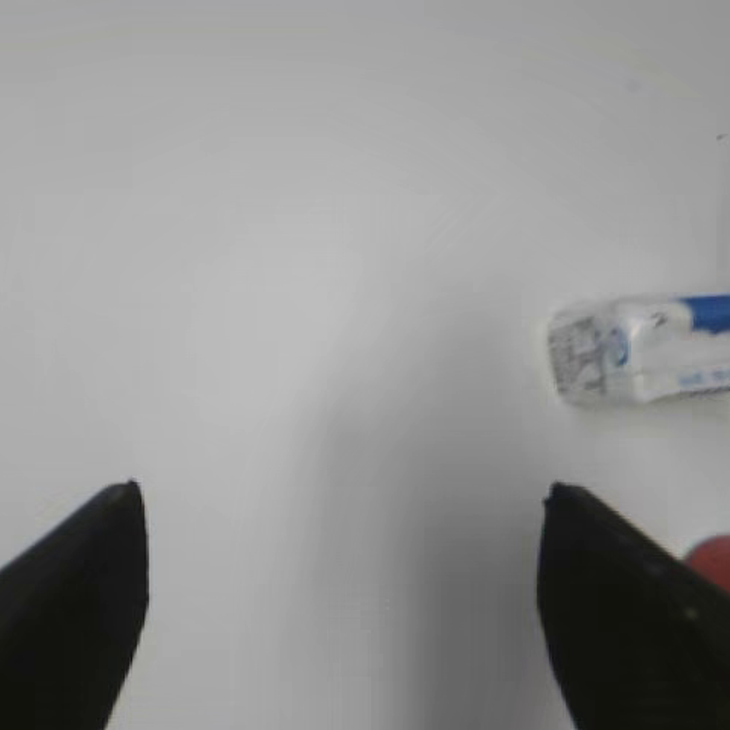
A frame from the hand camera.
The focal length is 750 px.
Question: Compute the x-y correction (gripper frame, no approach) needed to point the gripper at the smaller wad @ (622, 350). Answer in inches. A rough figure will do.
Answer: Move the gripper 4 inches right and 1 inch down.

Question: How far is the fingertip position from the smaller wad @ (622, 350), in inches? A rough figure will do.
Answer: 7 inches away.

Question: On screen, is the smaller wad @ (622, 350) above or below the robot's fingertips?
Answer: The smaller wad @ (622, 350) appears above the robot's fingertips in the photo.

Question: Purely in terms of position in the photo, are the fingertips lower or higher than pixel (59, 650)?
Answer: In the photo, the fingertips appear higher than pixel (59, 650).

